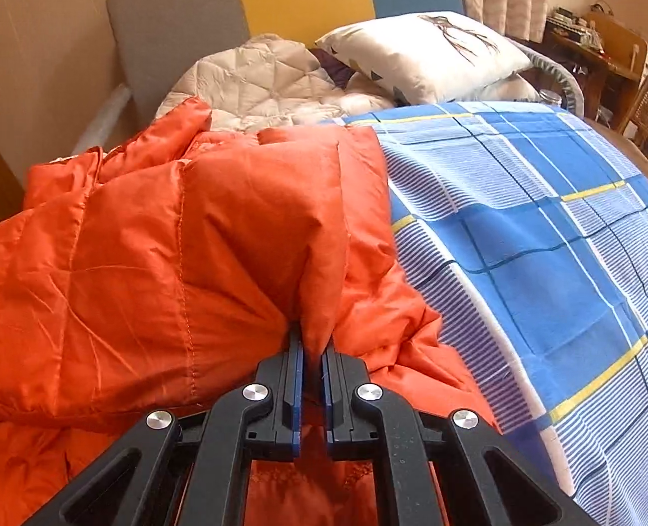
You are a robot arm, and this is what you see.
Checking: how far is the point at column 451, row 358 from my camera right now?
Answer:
About 0.130 metres from the camera.
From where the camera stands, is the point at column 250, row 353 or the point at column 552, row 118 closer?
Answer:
Going with the point at column 250, row 353.
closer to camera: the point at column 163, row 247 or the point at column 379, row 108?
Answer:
The point at column 163, row 247, by the look of it.
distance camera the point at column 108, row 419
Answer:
It's about 0.099 metres away.
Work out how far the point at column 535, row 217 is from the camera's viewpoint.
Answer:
0.199 metres.
